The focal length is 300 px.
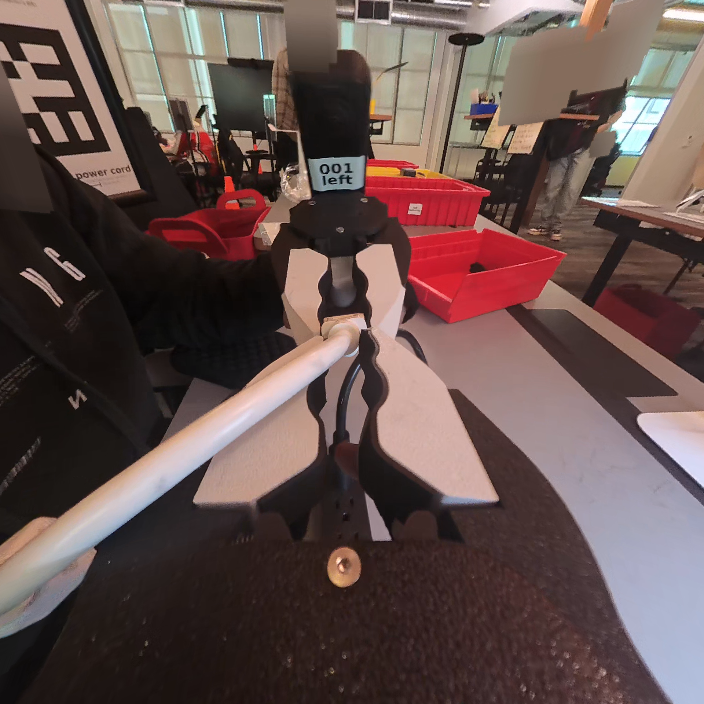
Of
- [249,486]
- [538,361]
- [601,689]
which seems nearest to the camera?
[601,689]

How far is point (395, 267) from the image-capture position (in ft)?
0.630

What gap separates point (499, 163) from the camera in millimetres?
3457

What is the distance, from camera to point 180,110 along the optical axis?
321.0cm

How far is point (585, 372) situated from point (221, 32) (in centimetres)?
718.1

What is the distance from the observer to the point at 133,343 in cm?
34.3

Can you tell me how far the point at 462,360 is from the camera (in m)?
0.468

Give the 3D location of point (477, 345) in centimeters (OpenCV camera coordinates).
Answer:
(21.3, -1.0, 50.4)

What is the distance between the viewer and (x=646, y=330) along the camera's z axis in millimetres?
1614

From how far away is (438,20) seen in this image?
4.791 metres

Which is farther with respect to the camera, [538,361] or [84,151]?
[84,151]

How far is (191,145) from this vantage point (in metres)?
3.529

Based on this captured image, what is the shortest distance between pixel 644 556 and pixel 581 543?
1.060 feet

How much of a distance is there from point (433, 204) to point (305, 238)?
82.0cm

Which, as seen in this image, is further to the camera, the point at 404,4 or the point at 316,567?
the point at 404,4

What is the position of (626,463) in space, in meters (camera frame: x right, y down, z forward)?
(0.308, 0.125, 0.331)

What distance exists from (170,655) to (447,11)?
738.6 centimetres

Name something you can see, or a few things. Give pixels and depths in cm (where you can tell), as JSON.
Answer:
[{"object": "white cord", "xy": [190, 438]}, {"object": "strip", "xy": [344, 510], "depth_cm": 25.4}]
